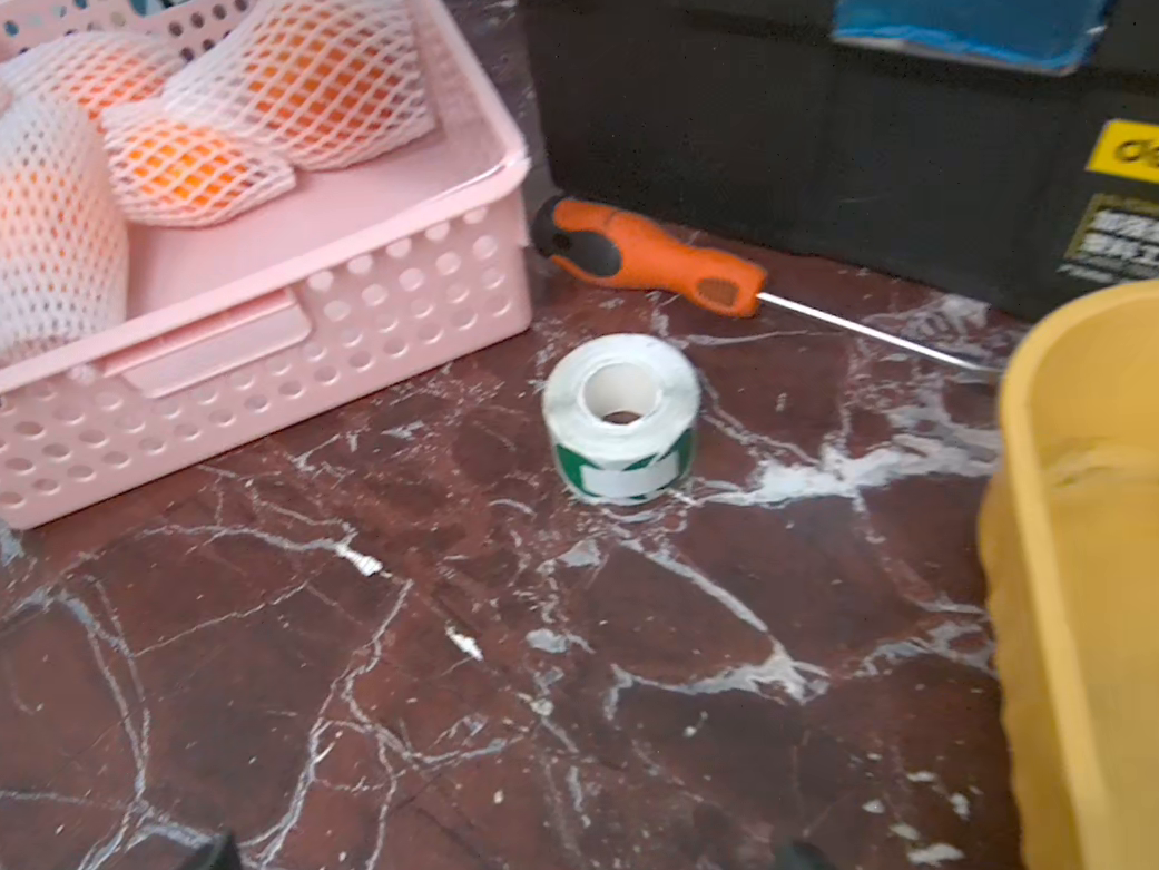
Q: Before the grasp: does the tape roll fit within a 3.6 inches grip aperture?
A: yes
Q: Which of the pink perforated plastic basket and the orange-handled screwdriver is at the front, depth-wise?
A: the pink perforated plastic basket
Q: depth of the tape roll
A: 11 inches
